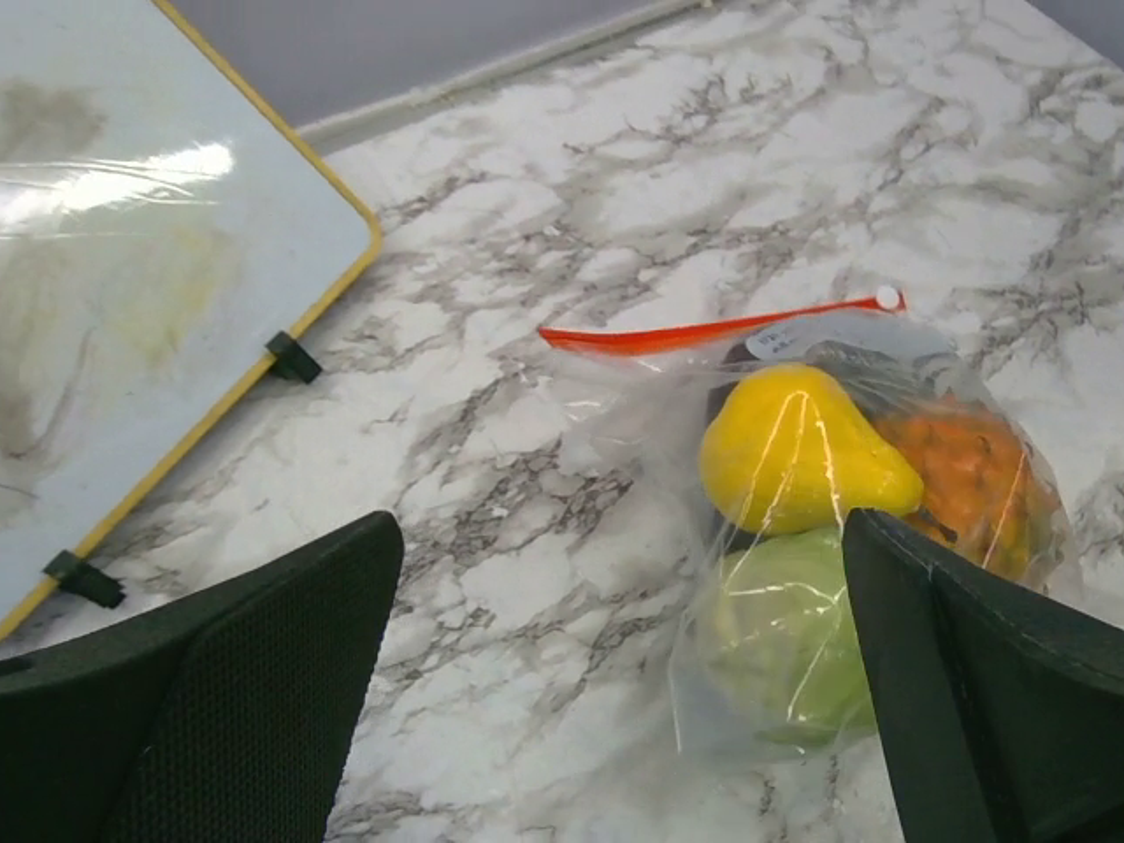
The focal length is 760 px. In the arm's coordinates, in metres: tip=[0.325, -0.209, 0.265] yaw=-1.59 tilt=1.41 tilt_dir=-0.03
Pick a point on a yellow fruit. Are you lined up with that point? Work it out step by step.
Yellow fruit: at (798, 464)
Going straight down, the gripper lands at: (604, 736)
Error right in the picture ≈ 0.072 m
Error up in the picture ≈ 0.083 m
Picture right, in the arm's axes = (cos(yaw), sin(yaw)) = (cos(-1.59), sin(-1.59)) = (-0.019, -1.000)
Picture up, in the arm's axes = (-sin(yaw), cos(yaw)) = (1.000, -0.019)
Move = error right × picture right + error up × picture up = 0.072 × (-0.019, -1.000) + 0.083 × (1.000, -0.019) = (0.082, -0.074) m
Target = tip + move = (0.325, -0.209) + (0.082, -0.074) = (0.407, -0.283) m
Distance to move = √(0.082² + (-0.074)²) = 0.110 m
Lined up (within 0.02 m)? 0.110 ≥ 0.02, so no
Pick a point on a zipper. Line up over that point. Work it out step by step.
Zipper: at (638, 343)
Going straight down, the gripper lands at: (604, 736)
Error right in the picture ≈ 0.014 m
Error up in the picture ≈ 0.228 m
Picture right, in the arm's axes = (cos(yaw), sin(yaw)) = (cos(-1.59), sin(-1.59)) = (-0.019, -1.000)
Picture up, in the arm's axes = (-sin(yaw), cos(yaw)) = (1.000, -0.019)
Move = error right × picture right + error up × picture up = 0.014 × (-0.019, -1.000) + 0.228 × (1.000, -0.019) = (0.228, -0.018) m
Target = tip + move = (0.325, -0.209) + (0.228, -0.018) = (0.553, -0.227) m
Distance to move = √(0.228² + (-0.018)²) = 0.229 m
Lined up to begin with (within 0.02 m)? 0.229 ≥ 0.02, so no
